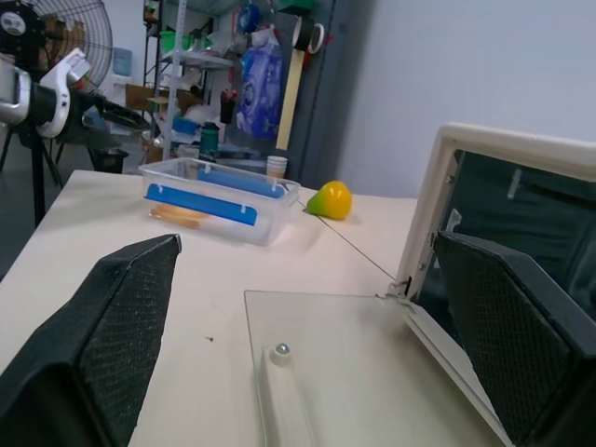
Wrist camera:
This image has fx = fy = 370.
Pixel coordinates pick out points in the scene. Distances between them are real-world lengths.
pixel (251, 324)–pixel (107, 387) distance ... 9.9 inches
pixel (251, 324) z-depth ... 12.1 inches
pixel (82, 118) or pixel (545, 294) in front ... pixel (545, 294)
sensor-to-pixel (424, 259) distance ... 12.4 inches
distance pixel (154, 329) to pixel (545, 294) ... 3.1 inches
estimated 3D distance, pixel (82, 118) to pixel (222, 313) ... 11.7 inches
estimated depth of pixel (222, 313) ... 12.5 inches
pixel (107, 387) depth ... 2.4 inches
